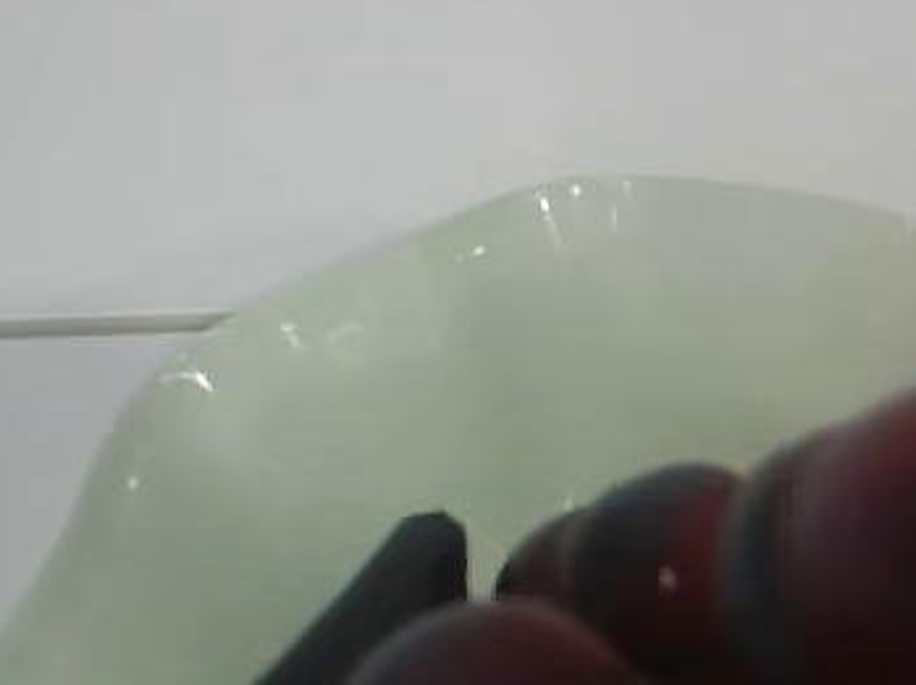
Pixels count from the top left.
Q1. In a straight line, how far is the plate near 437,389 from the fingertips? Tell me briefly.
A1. About 4.3 inches straight-line.

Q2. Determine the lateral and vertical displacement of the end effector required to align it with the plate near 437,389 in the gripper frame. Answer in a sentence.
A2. You'd move 1.3 inches left and 1.1 inches down.

